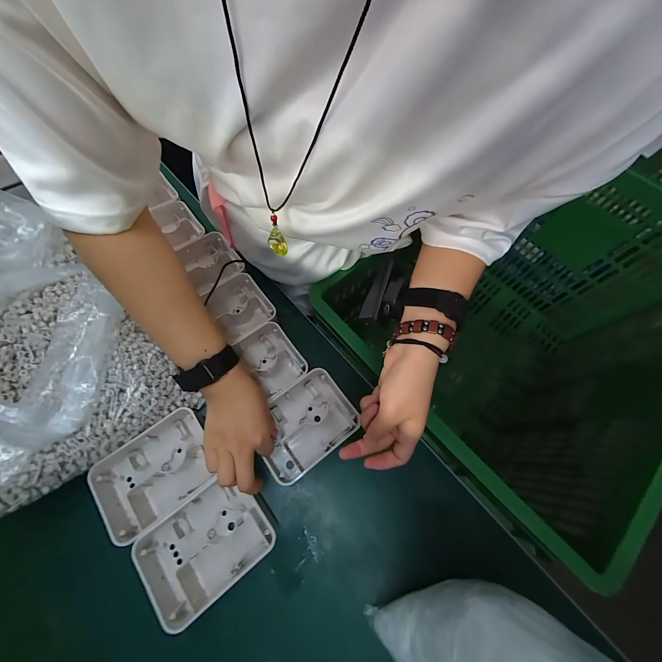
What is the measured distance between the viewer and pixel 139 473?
0.363m

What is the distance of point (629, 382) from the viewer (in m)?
0.485

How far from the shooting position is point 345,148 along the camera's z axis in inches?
6.85

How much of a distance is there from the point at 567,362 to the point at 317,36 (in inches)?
35.73

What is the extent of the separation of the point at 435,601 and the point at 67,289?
568 millimetres

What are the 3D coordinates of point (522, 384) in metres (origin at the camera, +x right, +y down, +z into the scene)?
(0.569, 0.159, 0.847)

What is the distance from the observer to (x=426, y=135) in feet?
0.522

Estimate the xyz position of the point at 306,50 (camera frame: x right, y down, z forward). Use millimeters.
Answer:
(-12, -136, 138)

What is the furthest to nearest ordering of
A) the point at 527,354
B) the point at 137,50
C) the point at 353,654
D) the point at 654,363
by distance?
the point at 527,354
the point at 654,363
the point at 353,654
the point at 137,50

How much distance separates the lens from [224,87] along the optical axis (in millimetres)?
161

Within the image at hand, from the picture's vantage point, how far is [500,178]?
0.620ft

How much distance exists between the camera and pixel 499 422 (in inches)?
30.36

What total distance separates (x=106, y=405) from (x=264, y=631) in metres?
0.310

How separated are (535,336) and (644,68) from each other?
0.905 metres

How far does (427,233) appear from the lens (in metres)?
0.295

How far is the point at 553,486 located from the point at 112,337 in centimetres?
66.8

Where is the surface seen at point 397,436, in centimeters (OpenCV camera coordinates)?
(6.5, 10.3, 27.8)

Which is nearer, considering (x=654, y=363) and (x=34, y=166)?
(x=34, y=166)

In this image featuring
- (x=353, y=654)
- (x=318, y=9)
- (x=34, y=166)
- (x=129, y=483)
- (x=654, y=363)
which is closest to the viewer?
(x=318, y=9)

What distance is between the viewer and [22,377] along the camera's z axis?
365mm

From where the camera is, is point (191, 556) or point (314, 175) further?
point (191, 556)

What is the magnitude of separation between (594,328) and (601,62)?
75.7 centimetres

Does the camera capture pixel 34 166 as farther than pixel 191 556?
No
